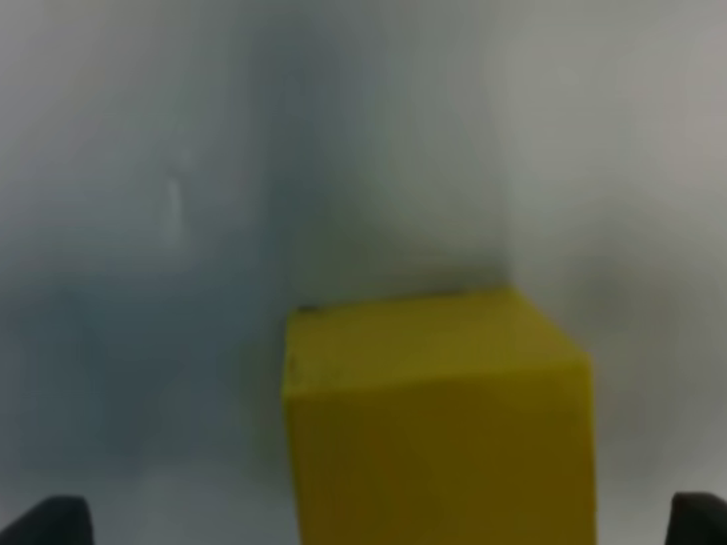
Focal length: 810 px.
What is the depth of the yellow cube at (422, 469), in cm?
12.1
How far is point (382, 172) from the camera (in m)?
0.154
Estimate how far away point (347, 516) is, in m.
0.122
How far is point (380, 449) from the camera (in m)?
0.120
